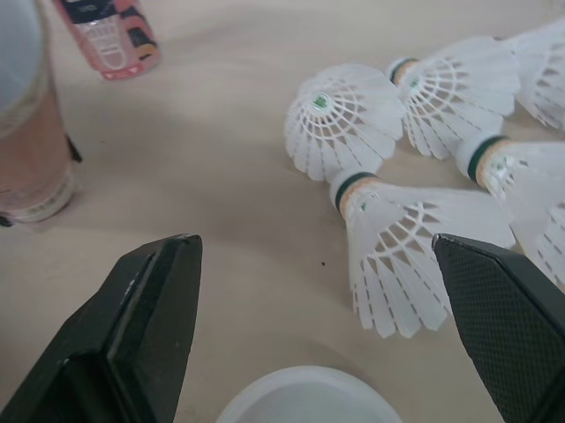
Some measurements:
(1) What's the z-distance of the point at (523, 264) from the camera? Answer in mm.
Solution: 71
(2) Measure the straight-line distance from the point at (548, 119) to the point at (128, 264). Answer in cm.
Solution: 22.2
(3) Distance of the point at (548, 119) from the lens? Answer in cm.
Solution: 18.8
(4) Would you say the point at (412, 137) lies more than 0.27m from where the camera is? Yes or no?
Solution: No
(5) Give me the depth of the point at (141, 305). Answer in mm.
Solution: 62
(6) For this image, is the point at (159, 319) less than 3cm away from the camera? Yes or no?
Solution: No
